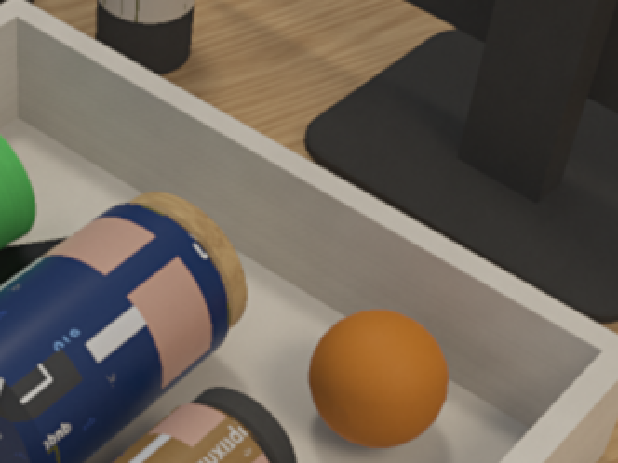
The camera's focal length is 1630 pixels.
Tell me the distance from the camera to the jar at x=79, y=344. [cm] Return JSON.

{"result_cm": 70.9}

Tell me the distance from the camera to the point at x=393, y=294. [cm] Return JSON.

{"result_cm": 83.1}

Tell me the distance from the camera to the point at x=598, y=445. [cm] Return JSON.

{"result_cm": 79.5}

